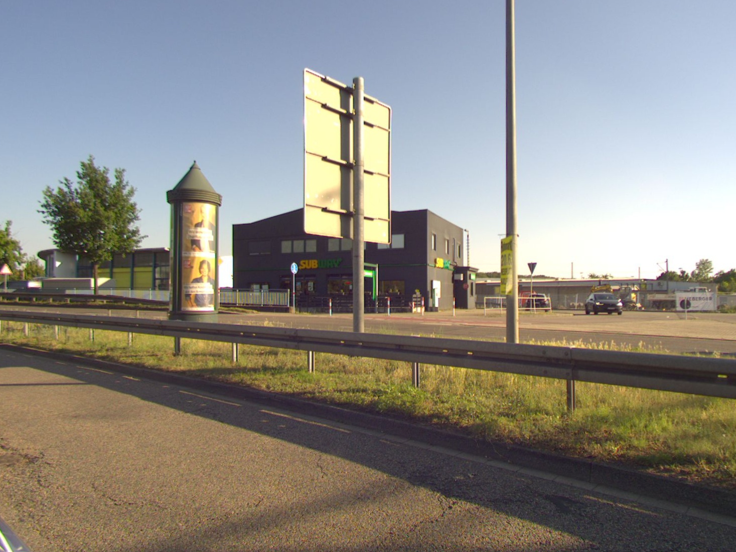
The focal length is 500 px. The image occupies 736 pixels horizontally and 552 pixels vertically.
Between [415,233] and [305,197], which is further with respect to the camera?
[415,233]

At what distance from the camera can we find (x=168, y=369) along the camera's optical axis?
28.3 ft

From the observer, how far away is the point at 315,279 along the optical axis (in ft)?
133

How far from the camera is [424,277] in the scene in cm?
3651

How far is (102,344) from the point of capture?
12290 millimetres

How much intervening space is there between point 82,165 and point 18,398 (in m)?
32.8

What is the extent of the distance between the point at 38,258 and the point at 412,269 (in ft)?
159

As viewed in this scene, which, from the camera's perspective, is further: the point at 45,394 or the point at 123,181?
the point at 123,181

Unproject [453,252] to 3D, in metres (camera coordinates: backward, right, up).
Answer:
(-42.89, 7.46, 1.94)

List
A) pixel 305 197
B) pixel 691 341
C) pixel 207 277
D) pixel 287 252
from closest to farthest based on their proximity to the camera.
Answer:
pixel 305 197, pixel 691 341, pixel 207 277, pixel 287 252

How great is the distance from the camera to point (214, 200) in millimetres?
16746

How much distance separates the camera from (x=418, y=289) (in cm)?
3670

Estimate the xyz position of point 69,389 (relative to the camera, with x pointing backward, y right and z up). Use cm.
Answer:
(-787, -453, -168)

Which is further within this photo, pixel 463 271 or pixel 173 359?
pixel 463 271

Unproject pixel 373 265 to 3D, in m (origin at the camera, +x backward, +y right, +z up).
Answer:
(-38.31, 0.46, 0.78)

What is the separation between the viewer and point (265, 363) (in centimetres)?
894

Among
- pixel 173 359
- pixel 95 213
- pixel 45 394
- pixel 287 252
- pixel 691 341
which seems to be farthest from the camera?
pixel 287 252

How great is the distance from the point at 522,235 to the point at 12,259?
1788 inches

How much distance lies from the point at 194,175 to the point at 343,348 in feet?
40.4

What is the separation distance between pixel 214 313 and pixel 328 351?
10853 millimetres

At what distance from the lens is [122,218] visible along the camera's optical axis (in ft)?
118

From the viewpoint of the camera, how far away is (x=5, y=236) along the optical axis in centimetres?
4163

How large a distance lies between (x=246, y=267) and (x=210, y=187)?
89.4ft
